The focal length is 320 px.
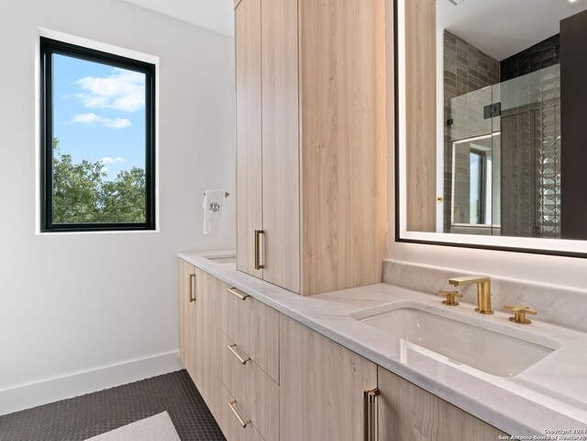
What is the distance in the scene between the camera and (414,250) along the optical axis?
1.28 metres

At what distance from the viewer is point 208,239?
2.56 m

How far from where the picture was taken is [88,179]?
7.30ft

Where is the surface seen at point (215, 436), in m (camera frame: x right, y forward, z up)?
(-0.42, 1.70, -1.16)

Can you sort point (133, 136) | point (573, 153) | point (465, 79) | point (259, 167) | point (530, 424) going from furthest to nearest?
point (133, 136), point (259, 167), point (465, 79), point (573, 153), point (530, 424)

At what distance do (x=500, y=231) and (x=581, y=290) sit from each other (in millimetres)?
268

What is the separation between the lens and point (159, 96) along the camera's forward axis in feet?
7.66

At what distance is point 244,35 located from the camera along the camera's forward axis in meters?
1.56

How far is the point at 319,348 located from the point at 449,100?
1.03 m

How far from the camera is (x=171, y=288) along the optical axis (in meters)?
2.40

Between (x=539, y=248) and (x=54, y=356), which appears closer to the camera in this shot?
(x=539, y=248)

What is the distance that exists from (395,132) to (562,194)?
61cm

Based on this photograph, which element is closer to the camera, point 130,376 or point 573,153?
point 573,153

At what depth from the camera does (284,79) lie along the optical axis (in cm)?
123

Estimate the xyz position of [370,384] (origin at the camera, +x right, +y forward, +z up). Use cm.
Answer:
(17, 70, -36)

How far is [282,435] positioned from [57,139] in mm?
2271

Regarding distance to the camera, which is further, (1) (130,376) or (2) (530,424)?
(1) (130,376)

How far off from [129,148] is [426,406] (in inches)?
97.3

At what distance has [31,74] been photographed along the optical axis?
1932mm

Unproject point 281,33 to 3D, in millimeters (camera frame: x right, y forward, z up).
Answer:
(-49, 1248, 735)

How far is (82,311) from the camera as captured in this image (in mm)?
2092

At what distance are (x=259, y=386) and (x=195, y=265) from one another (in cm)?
96

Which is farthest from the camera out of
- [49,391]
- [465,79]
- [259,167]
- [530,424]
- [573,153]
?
[49,391]
